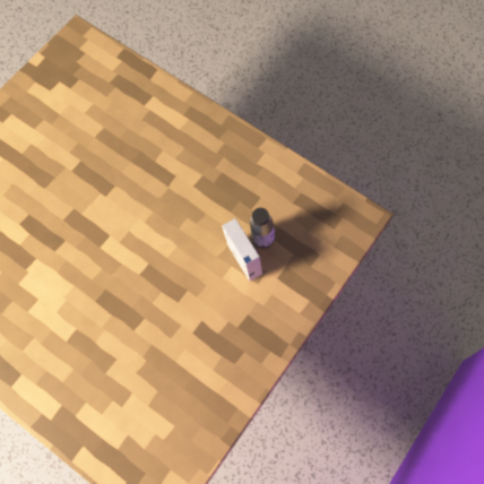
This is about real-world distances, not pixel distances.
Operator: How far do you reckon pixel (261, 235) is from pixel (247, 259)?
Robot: 68mm
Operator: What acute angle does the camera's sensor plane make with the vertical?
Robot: 70 deg
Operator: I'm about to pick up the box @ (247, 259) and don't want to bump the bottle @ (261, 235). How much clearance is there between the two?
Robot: 17mm
